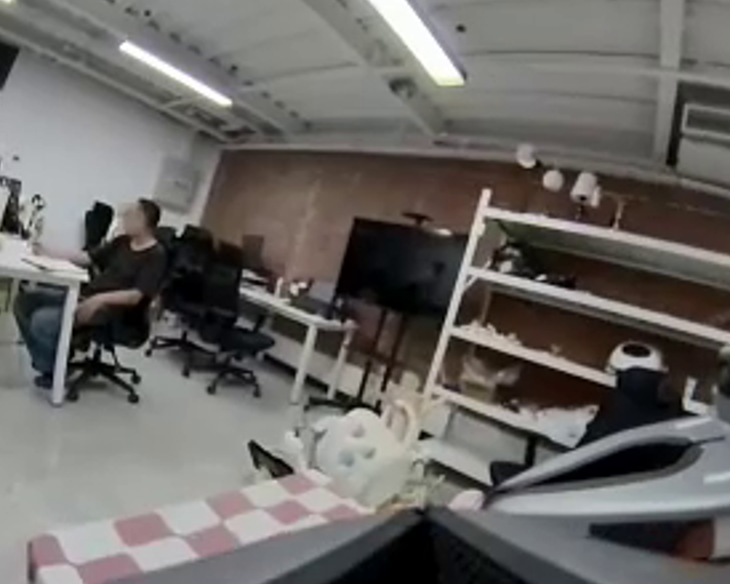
Q1. Where along the depth axis is pixel (643, 465), counting from the camera? Answer in feet. Number only.
A1. 0.5

Q2. Checking: how far is pixel (582, 332) from my camera right now? Answer in feet. Number only.
A2. 8.5

Q3. Looking at this photo, what's the depth of pixel (467, 404)? Answer in feet. Number only.
A3. 8.2

Q4. please estimate depth for pixel (544, 92)
Answer in feet. Number only.
A4. 8.5

Q5. Tell me the distance between the camera and pixel (126, 212). Answer in feet. Number only.
A5. 7.7

Q6. Quick sanity check: pixel (440, 385) more than 7 ft out from the camera? Yes or no?
A6. Yes

